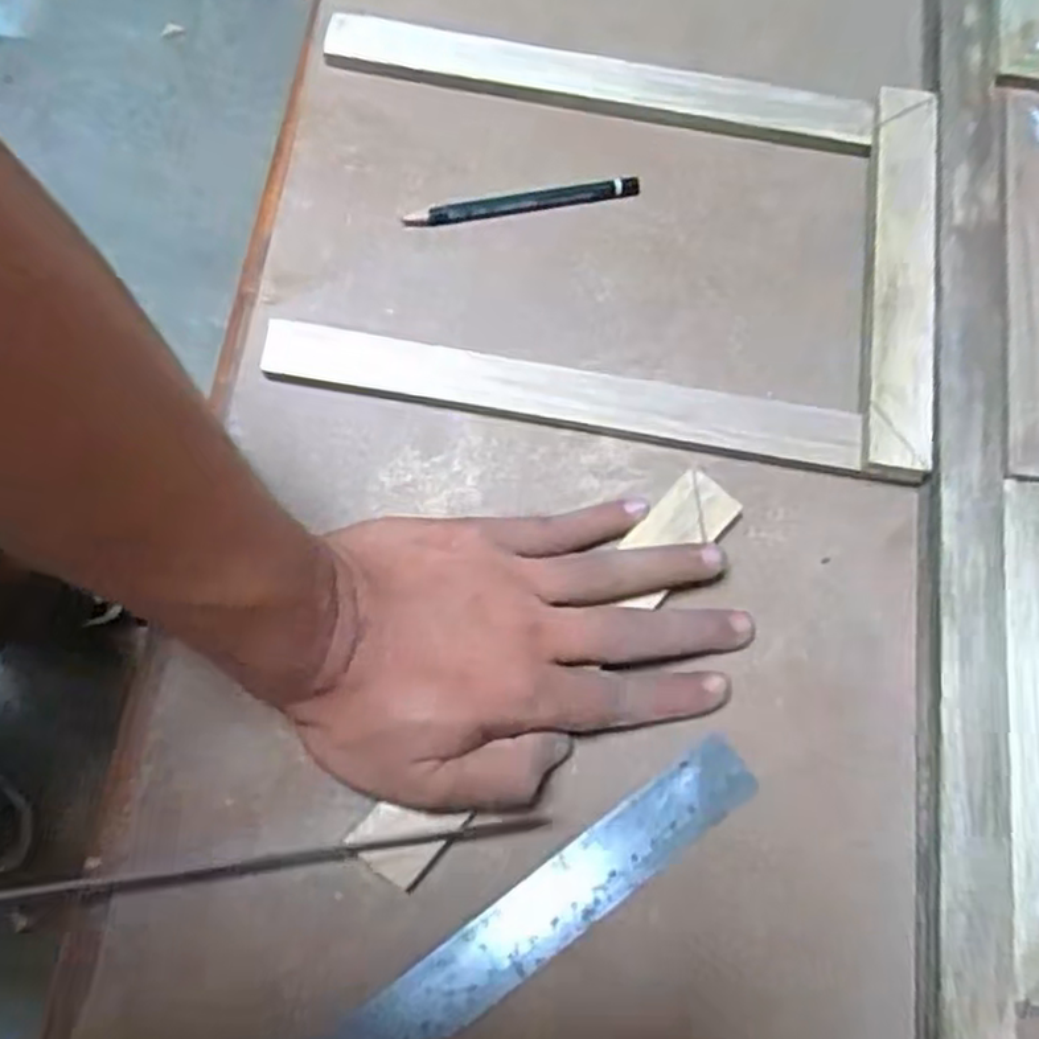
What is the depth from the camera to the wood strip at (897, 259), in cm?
41.8
